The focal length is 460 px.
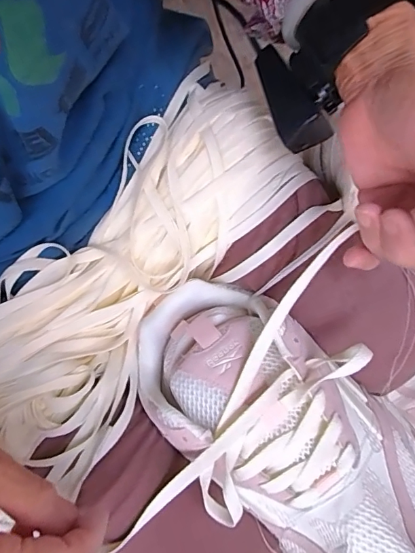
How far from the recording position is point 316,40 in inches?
10.11

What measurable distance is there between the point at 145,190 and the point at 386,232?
16.1cm

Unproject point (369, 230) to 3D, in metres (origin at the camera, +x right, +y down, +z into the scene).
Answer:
(0.085, -0.025, 0.246)

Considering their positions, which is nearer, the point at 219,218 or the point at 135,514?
the point at 135,514

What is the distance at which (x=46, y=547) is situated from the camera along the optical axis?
0.21 m

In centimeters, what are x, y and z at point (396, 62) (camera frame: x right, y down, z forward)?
(9.4, -10.7, 23.1)

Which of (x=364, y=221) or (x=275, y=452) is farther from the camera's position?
(x=275, y=452)

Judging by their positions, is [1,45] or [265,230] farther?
[265,230]

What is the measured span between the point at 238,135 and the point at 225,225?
65mm

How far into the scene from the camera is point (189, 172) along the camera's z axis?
31.7cm

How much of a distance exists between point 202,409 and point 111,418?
0.07 m

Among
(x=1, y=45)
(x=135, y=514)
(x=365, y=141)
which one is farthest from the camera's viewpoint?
(x=135, y=514)

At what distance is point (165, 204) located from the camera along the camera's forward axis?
31.7cm

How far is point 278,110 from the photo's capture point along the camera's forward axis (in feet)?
0.99

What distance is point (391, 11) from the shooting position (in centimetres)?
23.8

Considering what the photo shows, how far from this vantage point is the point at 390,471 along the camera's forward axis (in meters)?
0.29

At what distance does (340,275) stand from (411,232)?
0.08m

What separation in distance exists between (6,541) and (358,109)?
27.2cm

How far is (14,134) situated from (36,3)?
7.9 cm

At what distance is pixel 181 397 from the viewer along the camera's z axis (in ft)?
0.95

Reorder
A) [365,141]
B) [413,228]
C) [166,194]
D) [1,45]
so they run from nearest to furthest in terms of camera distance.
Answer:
[1,45]
[413,228]
[365,141]
[166,194]

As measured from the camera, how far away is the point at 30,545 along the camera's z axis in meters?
0.20

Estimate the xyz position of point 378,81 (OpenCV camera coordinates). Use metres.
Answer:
(0.087, -0.100, 0.236)
